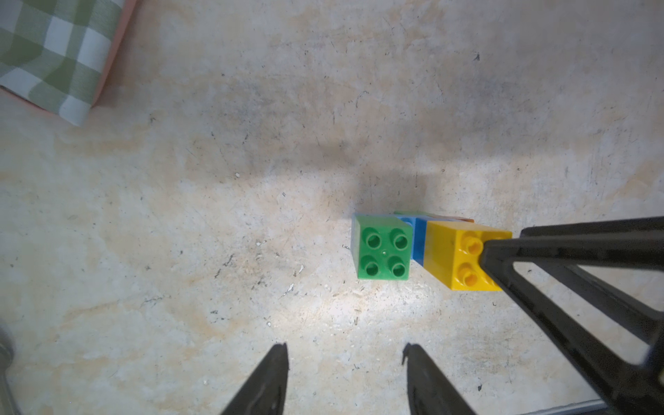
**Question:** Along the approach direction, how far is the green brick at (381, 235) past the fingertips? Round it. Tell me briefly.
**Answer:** 0.05m forward.

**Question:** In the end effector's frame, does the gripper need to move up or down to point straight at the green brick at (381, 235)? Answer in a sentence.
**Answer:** In the tool frame, pointing straight at the green brick at (381, 235) requires the gripper to move up.

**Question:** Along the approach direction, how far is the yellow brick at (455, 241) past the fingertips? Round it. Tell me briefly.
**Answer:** 0.04m forward.

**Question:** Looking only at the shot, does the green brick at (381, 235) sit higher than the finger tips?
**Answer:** Yes.

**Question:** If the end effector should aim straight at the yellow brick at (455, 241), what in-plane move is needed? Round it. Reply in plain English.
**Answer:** 0.06m right and 0.02m up to line up with the yellow brick at (455, 241).

